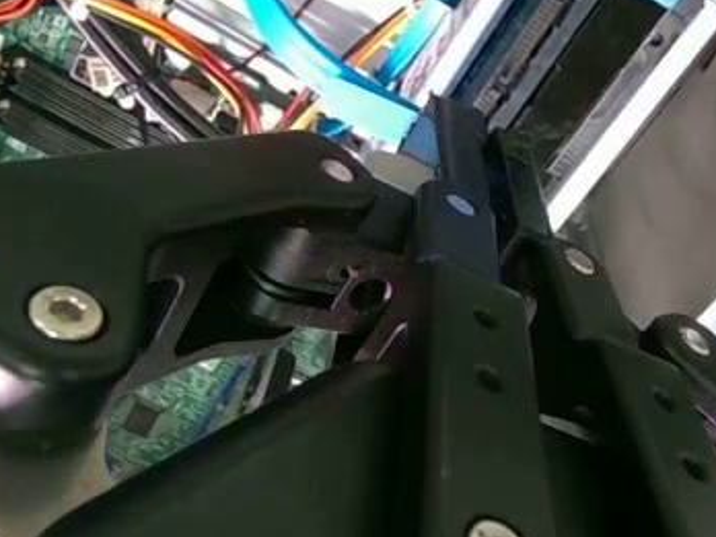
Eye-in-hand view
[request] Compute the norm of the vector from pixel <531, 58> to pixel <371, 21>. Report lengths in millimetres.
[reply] 164 mm
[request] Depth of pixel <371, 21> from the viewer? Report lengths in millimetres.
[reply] 321 mm
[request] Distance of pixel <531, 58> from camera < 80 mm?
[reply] no
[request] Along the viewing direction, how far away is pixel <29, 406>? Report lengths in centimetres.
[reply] 6.9 cm
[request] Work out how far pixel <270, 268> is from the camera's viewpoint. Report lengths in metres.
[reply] 0.109 m
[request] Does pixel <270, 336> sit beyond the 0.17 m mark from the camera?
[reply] no
